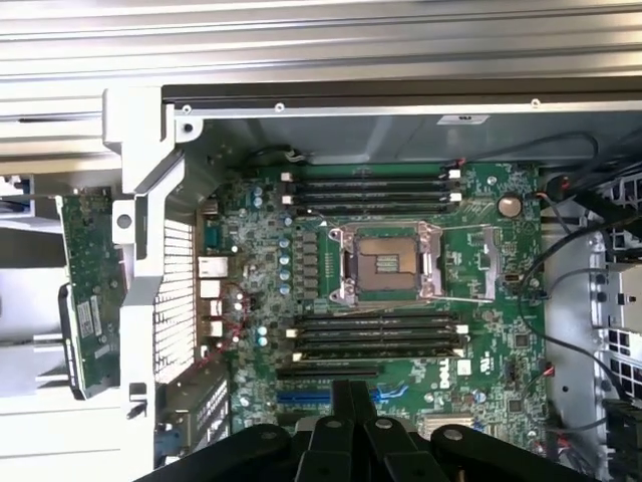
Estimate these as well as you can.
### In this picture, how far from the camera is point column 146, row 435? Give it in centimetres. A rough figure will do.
20 centimetres.

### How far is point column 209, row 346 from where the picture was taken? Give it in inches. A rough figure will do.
13 inches.

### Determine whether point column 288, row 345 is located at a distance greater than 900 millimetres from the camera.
No.

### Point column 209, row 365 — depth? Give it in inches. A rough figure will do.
13 inches.

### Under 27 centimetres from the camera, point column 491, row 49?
No.

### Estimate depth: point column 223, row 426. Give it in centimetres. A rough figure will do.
33 centimetres.

